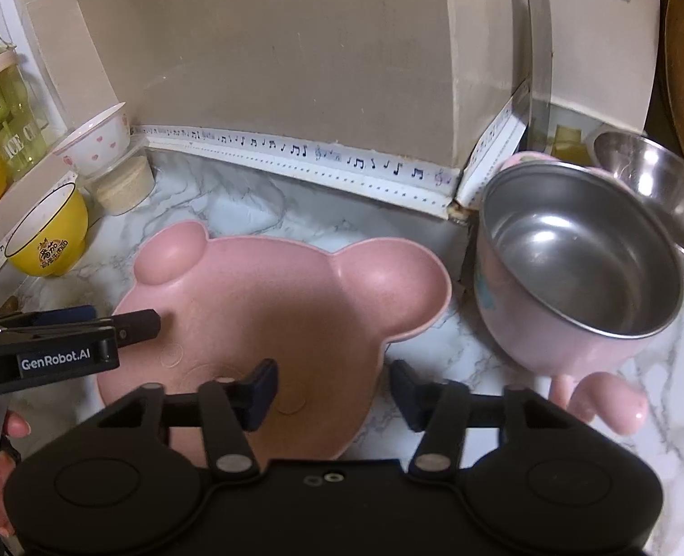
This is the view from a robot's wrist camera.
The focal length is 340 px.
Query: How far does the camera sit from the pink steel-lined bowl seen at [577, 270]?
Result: ~17.4 centimeters.
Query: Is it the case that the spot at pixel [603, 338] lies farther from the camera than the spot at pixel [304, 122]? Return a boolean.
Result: False
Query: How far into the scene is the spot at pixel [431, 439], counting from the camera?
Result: ~6.4 centimeters.
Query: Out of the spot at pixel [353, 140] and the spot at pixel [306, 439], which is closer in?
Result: The spot at pixel [306, 439].
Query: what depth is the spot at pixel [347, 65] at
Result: ~16.1 centimeters.
